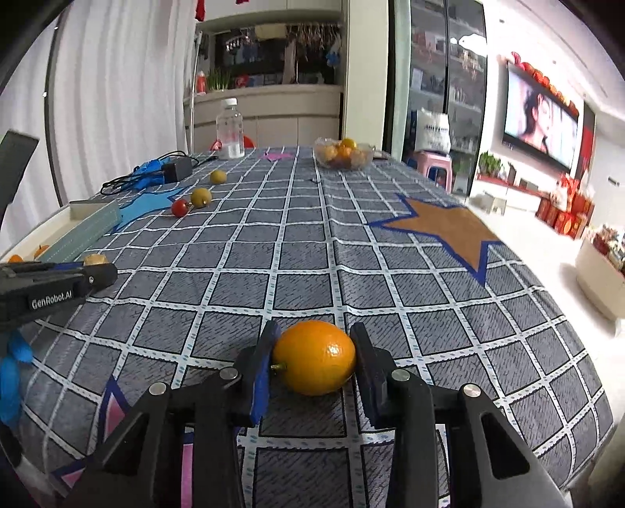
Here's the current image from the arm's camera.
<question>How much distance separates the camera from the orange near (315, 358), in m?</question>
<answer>0.089 m</answer>
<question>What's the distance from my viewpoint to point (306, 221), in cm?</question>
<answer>24.1 cm</answer>
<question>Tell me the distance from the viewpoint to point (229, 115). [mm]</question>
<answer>480 mm</answer>
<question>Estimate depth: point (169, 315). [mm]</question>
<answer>134 mm</answer>
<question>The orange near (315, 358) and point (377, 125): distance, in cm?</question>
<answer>164.9 cm</answer>
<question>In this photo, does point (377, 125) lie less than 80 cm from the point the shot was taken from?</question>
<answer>No</answer>
